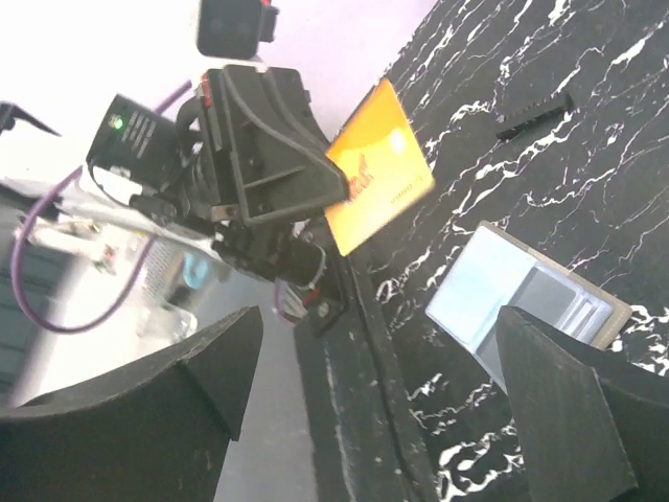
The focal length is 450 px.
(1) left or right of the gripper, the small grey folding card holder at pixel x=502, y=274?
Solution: Right
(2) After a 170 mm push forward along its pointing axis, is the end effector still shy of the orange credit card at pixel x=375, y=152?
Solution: No
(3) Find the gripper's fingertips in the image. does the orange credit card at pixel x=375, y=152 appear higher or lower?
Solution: Higher
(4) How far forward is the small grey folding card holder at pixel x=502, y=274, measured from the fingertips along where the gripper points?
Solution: Approx. 149 mm
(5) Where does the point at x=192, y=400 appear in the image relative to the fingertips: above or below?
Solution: Below
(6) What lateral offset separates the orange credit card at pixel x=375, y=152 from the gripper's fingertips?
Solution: Right by 5 mm
